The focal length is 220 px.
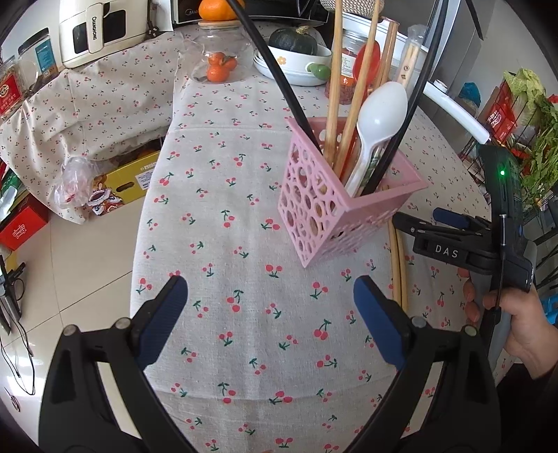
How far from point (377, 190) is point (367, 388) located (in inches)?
6.68

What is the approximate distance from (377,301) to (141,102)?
1.880ft

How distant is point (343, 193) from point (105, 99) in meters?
0.535

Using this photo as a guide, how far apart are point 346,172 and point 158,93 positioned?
1.654 ft

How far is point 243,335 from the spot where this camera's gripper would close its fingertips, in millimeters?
60

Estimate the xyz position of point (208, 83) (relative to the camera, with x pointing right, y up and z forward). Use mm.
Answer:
(-114, 255, 331)

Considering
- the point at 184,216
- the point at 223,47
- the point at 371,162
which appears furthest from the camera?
the point at 223,47

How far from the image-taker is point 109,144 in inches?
14.83

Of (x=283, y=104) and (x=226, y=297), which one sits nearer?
(x=226, y=297)

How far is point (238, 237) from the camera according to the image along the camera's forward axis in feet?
0.624

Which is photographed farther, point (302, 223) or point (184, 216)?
point (184, 216)

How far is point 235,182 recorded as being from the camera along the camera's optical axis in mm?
222

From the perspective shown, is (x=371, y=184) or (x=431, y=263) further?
(x=431, y=263)

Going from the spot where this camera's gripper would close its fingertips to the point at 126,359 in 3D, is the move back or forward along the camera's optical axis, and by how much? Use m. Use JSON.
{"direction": "back", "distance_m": 0.084}

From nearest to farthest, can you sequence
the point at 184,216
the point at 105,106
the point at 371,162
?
the point at 371,162, the point at 184,216, the point at 105,106

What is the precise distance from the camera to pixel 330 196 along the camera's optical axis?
0.112 metres

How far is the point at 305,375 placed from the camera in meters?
0.132

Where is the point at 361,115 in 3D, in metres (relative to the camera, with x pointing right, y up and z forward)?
(0.062, 0.070, 0.123)

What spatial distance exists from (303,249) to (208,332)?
0.101m

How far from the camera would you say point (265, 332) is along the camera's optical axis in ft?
0.491

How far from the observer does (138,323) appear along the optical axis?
2.57 inches

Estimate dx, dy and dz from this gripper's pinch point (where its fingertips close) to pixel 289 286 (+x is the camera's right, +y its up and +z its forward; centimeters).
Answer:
(1.7, -2.1, 4.1)

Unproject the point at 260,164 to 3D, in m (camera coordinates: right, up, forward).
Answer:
(-0.010, 0.062, 0.238)

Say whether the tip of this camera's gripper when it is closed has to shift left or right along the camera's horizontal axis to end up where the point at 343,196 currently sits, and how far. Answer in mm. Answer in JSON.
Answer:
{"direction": "right", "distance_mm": 36}

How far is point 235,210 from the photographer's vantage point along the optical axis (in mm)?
205

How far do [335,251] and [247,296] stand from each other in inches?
3.18

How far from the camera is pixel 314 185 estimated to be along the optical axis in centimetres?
12.9
